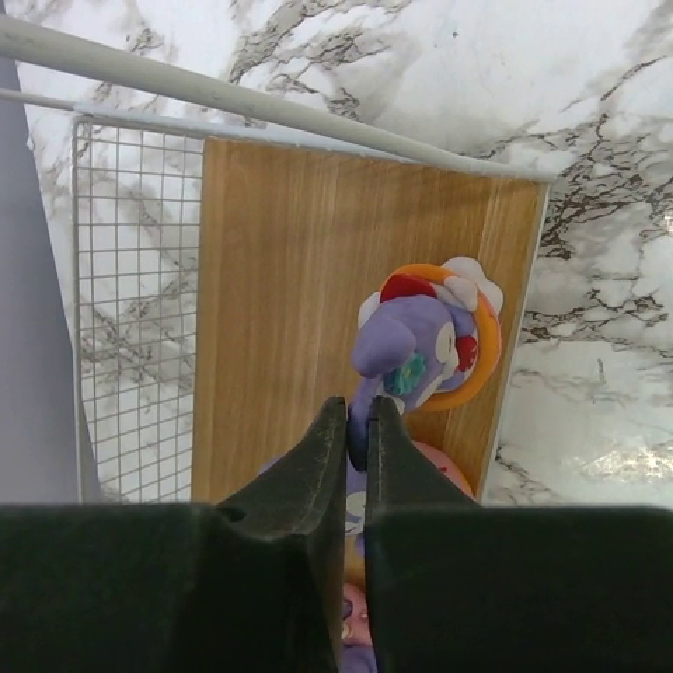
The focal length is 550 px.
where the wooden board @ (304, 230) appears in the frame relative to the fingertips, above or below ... Above.
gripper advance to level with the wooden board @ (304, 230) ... 5 inches.
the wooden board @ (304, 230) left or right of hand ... Left.
